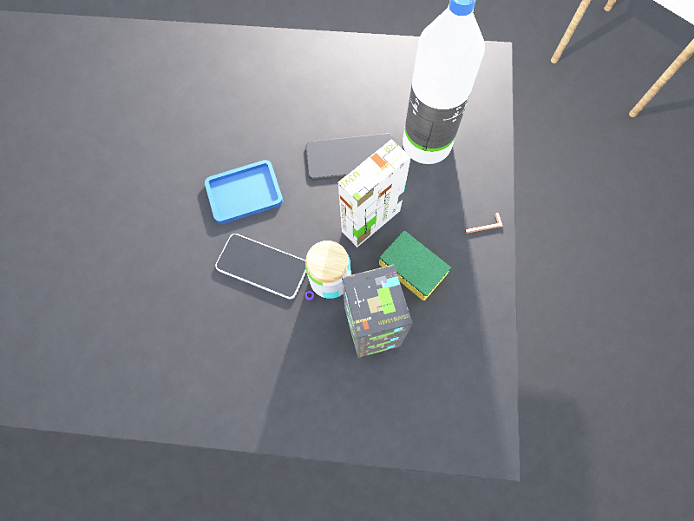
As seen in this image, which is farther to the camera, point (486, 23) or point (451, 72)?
point (486, 23)

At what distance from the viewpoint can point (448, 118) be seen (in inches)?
28.52

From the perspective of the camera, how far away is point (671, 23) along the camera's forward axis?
204.7 centimetres

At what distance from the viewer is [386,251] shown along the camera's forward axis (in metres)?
0.759

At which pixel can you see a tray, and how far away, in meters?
(243,192), 0.833 meters

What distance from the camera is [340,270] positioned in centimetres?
68.5

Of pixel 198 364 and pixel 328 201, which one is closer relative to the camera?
pixel 198 364

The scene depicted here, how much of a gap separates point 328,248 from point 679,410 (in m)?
1.469

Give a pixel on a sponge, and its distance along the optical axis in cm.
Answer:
[415,265], 75.1 cm

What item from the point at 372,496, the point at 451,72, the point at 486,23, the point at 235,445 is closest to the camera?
the point at 451,72

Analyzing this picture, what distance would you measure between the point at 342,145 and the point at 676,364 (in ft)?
4.686

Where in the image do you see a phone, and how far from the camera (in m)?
(341, 154), 0.847 m

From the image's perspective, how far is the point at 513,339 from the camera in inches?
29.30

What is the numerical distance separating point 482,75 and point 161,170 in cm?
61.5

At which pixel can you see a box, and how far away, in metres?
(376, 310), 0.584 metres

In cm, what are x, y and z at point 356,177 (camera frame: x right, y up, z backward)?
(1.3, 11.1, -64.5)

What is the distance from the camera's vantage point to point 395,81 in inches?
35.65

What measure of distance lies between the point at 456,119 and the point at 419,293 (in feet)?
0.900

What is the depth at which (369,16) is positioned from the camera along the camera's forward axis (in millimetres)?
2090

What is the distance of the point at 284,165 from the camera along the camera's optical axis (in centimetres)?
85.2

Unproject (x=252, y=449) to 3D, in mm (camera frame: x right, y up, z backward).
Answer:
(-138, -274, -700)
